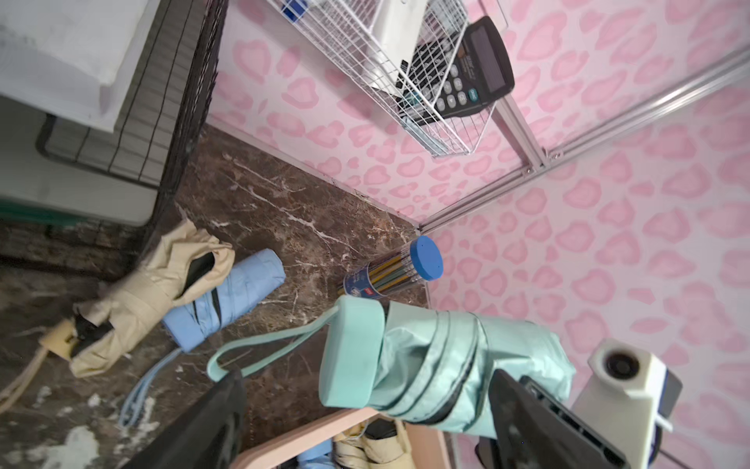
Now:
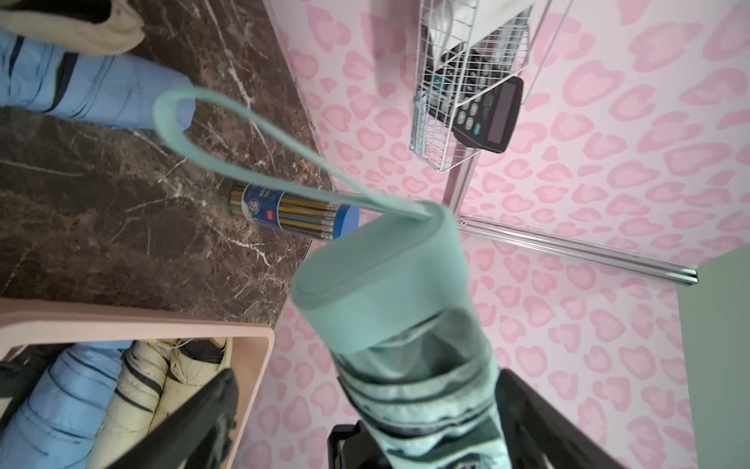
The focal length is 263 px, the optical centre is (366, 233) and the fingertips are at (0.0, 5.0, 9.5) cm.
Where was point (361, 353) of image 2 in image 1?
[374, 395]
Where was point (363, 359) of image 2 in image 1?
[379, 396]
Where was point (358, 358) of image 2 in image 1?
[376, 398]
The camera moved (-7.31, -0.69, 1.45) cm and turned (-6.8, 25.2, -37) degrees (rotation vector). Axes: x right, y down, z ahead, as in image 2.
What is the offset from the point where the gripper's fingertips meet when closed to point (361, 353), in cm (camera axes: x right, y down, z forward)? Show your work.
Same point in image 1: (374, 395)
Lens distortion: small
Without the rotation = (374, 395) rotated by (6.8, -25.2, 37) degrees = (158, 311)
Shift in x = 158 - 361 = -203 px
Pixels from centre = 158 - 366 = -208 px
Depth = (focal length * move right - pixels from centre * move ahead) / shift = (263 * (-7.31) - (-208) * 1.45) / (-203) = (-1922.53 - (-301.6)) / (-203) = -1620.93 / (-203) = 8.0 cm
Right of the camera ~ -0.1 cm
Down from the camera ~ 3.4 cm
Offset = (right, down, depth) - fingertips = (-0.1, 3.4, 8.0) - (0.0, 5.0, 9.5) = (-0.1, -1.6, -1.5) cm
Between the fingers? no
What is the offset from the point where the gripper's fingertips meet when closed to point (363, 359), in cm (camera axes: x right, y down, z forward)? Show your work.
Same point in image 1: (379, 396)
Lens distortion: small
Without the rotation = (379, 396) rotated by (6.8, -25.2, 37) degrees = (163, 314)
Shift in x = 163 - 363 = -200 px
Pixels from centre = 163 - 366 = -203 px
Depth = (focal length * move right - pixels from centre * move ahead) / shift = (263 * (-7.31) - (-203) * 1.45) / (-200) = (-1922.53 - (-294.35)) / (-200) = -1628.18 / (-200) = 8.1 cm
Right of the camera ~ -0.1 cm
Down from the camera ~ 3.6 cm
Offset = (right, down, depth) - fingertips = (-0.1, 3.6, 8.1) - (0.0, 5.0, 9.5) = (-0.1, -1.4, -1.4) cm
Between the fingers? no
